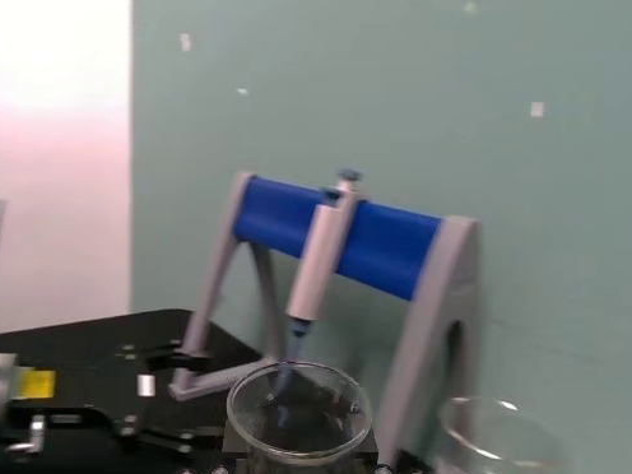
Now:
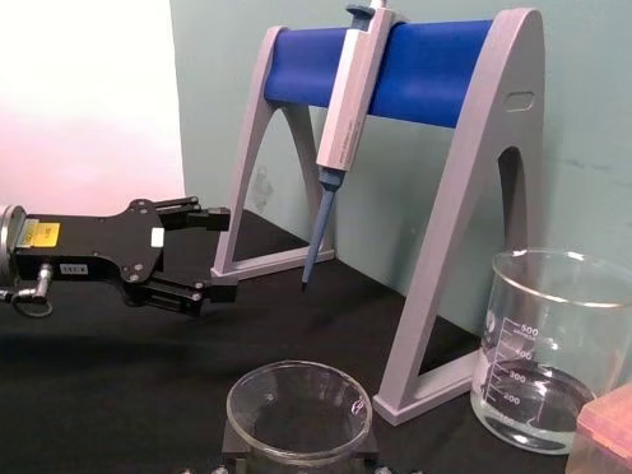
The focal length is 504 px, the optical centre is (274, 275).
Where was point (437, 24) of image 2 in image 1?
[395, 210]
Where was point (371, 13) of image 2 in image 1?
[341, 194]
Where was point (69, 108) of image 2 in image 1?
[23, 201]
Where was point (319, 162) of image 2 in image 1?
[291, 311]
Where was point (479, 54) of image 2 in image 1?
[430, 245]
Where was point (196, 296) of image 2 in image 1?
[185, 447]
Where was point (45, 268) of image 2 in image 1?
[38, 419]
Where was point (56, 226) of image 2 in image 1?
[49, 374]
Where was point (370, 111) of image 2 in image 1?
[336, 271]
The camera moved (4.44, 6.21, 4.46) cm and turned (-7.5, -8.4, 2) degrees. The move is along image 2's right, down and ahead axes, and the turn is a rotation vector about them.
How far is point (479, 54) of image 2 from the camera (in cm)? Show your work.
Same point in image 1: (430, 245)
Lens distortion: small
Without the rotation = (430, 245) rotated by (7.5, 8.4, -2) degrees = (517, 167)
Disparity in y = 167 - 54 = 113 px
Pixels from centre = 167 - 275 = -108 px
Depth = (focal length * move down - pixels from centre * move ahead) / disparity = (504 * 6.21 - (-108) * 4.46) / 113 = (3129.84 - (-481.68)) / 113 = 3611.52 / 113 = 32.0 cm
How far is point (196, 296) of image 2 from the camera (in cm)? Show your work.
Same point in image 1: (185, 447)
Lens distortion: small
Without the rotation = (185, 447) rotated by (7.5, 8.4, -2) degrees = (266, 376)
Disparity in y = 376 - 296 = 80 px
Pixels from centre = 376 - 275 = 101 px
Depth = (focal length * move down - pixels from centre * move ahead) / disparity = (504 * 6.21 - 101 * 4.46) / 80 = (3129.84 - 450.46) / 80 = 2679.38 / 80 = 33.5 cm
